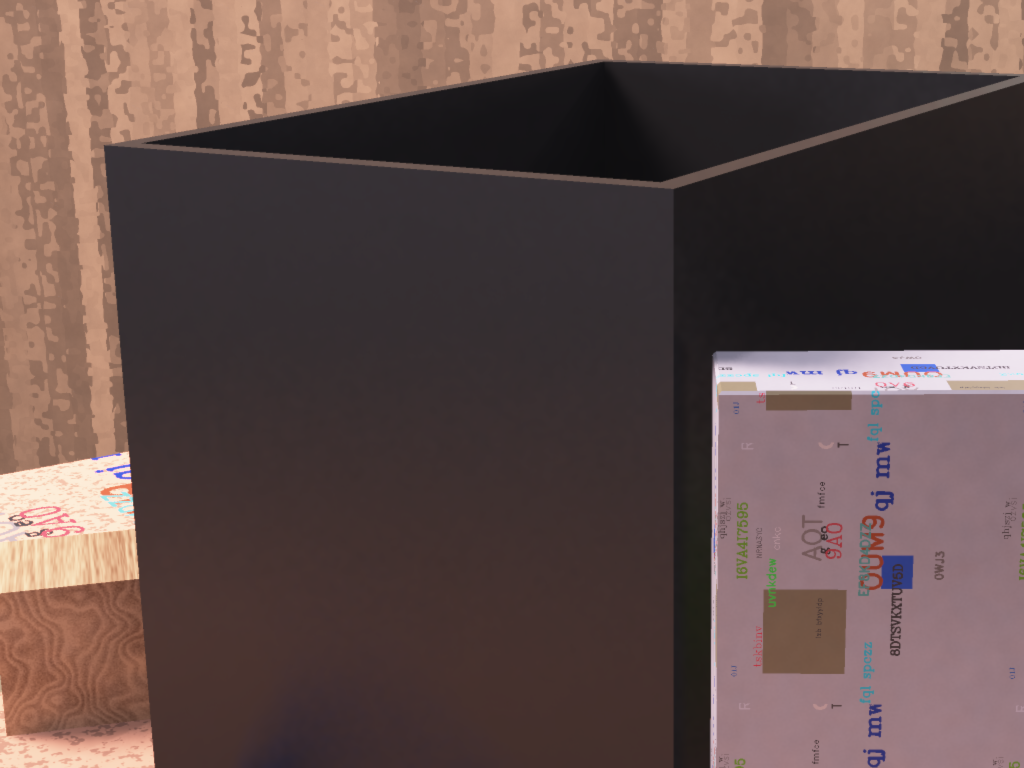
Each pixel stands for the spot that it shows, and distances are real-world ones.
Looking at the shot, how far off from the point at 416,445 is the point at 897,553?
146 millimetres

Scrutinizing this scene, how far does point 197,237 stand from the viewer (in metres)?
0.555

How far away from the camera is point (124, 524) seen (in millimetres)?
890

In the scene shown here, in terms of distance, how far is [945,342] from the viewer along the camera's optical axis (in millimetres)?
644

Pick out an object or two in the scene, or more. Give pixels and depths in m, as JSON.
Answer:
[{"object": "block", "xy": [71, 633], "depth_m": 0.664}]

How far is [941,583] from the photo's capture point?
45.1 cm

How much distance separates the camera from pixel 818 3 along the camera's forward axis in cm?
295.4

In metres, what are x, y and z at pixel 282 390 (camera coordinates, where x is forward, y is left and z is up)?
(0.551, 0.069, -0.002)

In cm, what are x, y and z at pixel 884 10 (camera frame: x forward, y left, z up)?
(293.8, -59.7, 59.9)

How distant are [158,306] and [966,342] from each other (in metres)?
0.290

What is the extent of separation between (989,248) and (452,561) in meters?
0.259

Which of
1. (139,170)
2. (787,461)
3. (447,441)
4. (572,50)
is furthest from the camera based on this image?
(572,50)

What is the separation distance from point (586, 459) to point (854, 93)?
30.3 centimetres

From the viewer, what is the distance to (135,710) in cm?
67.7

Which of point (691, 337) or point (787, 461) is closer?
point (787, 461)

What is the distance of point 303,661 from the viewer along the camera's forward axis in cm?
57.3

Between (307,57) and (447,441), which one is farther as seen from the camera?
(307,57)

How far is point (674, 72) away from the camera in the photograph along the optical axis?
0.781 metres
